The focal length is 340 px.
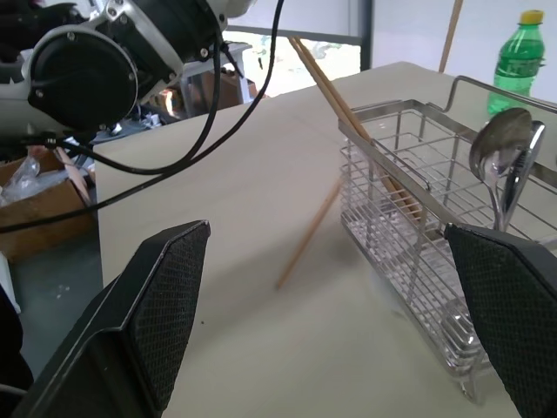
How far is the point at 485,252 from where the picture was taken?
0.265 feet

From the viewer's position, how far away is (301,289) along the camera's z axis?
34.4 centimetres

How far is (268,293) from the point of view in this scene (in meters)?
0.344

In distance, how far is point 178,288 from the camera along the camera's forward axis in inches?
3.07

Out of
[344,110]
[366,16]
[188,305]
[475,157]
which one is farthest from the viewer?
[366,16]

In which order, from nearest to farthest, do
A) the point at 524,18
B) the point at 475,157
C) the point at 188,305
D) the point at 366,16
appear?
1. the point at 188,305
2. the point at 475,157
3. the point at 524,18
4. the point at 366,16

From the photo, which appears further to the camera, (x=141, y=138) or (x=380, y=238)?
(x=141, y=138)

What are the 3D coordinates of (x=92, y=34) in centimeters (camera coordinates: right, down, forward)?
(-11.3, -10.9, 21.2)

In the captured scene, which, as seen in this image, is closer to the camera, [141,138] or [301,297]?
[301,297]

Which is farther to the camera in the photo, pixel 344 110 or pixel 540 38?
pixel 540 38

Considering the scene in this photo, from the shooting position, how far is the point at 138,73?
9.84 inches

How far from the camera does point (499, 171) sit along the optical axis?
0.232 m

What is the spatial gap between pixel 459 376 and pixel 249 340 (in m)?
0.167

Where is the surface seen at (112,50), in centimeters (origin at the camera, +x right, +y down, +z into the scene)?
(-10.3, -10.2, 21.8)

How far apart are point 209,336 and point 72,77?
0.764 ft

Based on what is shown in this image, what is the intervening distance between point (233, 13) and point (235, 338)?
0.887 ft

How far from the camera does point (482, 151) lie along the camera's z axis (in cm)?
22.6

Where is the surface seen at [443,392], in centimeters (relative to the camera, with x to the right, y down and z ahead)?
(12.4, 13.4, 25.0)

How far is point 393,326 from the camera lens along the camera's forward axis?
0.980 ft

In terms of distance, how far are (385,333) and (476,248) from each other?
0.768 feet

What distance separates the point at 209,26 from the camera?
0.831ft

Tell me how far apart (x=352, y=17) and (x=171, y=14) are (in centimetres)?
109.7

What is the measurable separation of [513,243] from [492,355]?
2.7cm
